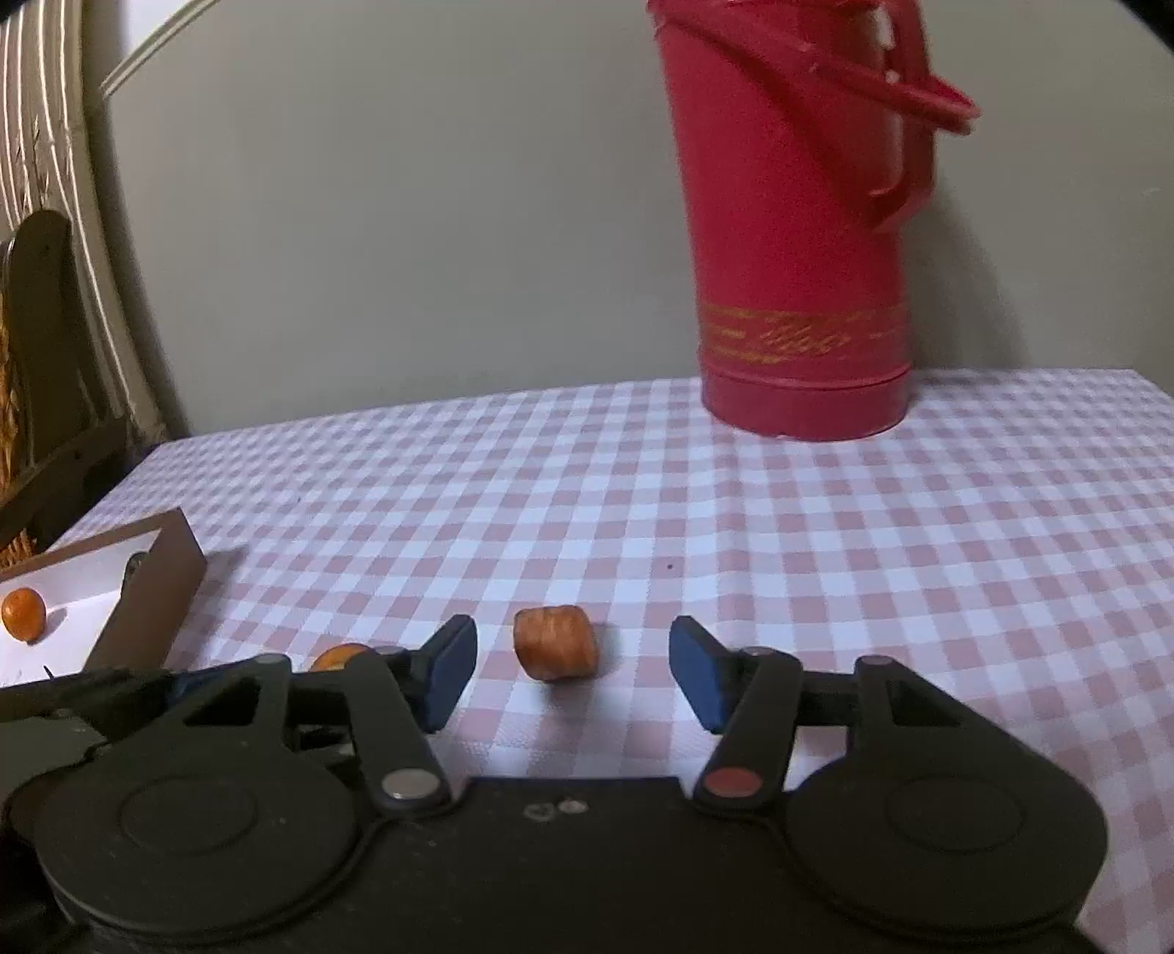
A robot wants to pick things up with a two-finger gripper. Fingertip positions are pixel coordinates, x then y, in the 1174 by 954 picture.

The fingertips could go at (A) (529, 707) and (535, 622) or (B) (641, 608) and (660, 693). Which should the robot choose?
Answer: A

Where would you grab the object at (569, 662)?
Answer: [[509, 638], [616, 678]]

